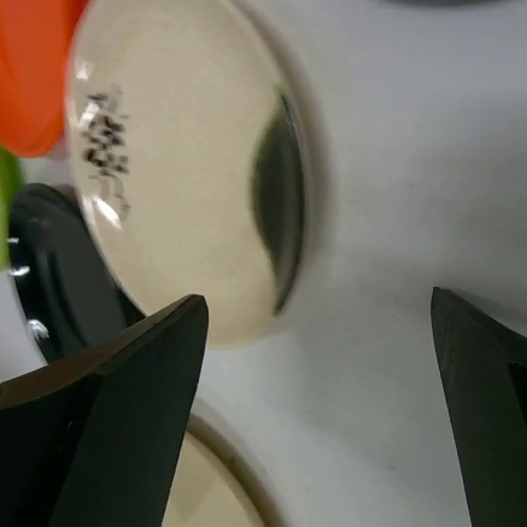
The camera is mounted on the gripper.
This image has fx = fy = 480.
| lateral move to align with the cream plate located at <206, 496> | left 2.7 inches |
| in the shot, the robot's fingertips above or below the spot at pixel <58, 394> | above |
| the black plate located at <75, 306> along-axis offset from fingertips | 3.4 inches |
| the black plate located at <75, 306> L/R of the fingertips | left |
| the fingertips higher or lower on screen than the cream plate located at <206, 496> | higher |
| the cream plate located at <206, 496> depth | 10.5 inches |
